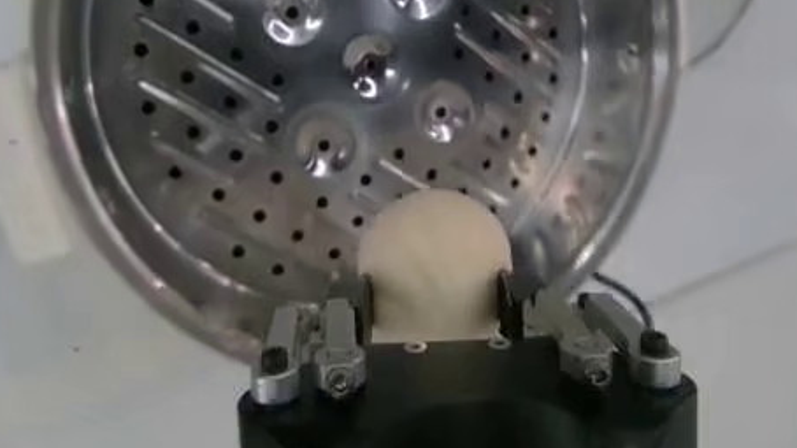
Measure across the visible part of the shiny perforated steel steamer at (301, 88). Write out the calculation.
True span ≈ 28.4 cm
Edges: (39, 88), (671, 88)
Apparent span = 671 − 39 = 632 px
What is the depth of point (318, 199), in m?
0.326
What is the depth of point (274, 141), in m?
0.312
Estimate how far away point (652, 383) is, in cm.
14.6
